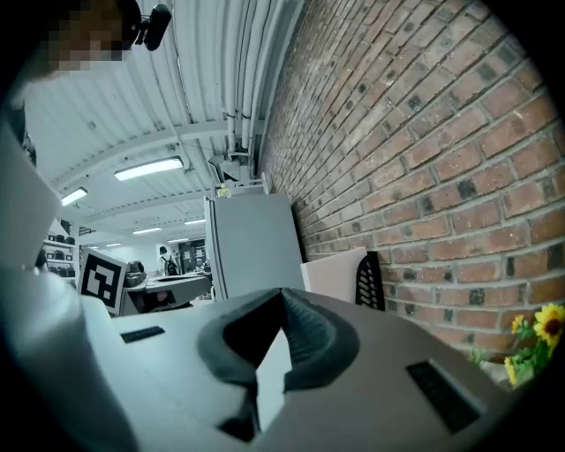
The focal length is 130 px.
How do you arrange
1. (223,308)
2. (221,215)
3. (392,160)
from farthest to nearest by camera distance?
(221,215)
(392,160)
(223,308)

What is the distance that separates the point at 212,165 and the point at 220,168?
0.467ft

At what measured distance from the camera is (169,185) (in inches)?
95.60

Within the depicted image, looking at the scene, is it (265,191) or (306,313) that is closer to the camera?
(306,313)

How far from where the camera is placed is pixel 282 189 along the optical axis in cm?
118.1

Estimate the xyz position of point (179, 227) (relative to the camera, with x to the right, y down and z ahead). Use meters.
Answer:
(-3.118, 0.076, 3.497)

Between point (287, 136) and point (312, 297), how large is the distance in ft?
3.552

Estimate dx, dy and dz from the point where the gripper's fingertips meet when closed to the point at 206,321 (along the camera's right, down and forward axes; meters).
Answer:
(-0.032, -0.003, -0.053)

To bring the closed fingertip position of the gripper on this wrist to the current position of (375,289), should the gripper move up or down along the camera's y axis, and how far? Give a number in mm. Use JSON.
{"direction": "down", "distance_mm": 156}

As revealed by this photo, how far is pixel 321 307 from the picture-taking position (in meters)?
0.072

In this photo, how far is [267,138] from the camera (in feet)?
4.544

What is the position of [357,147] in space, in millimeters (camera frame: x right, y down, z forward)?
(260, -266, 388)

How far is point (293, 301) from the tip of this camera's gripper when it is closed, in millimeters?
24

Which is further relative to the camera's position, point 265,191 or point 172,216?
point 172,216

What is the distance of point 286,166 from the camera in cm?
101.1

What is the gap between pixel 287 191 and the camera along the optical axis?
1.084 metres

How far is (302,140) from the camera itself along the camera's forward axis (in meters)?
0.715

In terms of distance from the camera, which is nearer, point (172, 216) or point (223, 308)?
point (223, 308)

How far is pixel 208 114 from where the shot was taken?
1289mm

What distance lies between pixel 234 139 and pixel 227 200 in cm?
112.8

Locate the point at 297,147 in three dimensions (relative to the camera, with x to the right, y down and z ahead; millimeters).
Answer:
(98, -498, 791)

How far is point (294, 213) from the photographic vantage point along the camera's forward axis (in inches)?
39.76

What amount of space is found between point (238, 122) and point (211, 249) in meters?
1.477

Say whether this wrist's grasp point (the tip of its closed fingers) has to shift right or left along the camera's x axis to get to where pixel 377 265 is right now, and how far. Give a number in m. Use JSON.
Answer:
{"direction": "right", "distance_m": 0.322}

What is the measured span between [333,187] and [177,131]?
1959 mm

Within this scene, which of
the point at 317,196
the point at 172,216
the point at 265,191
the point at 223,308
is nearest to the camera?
the point at 223,308

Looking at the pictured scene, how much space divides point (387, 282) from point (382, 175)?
0.340 meters
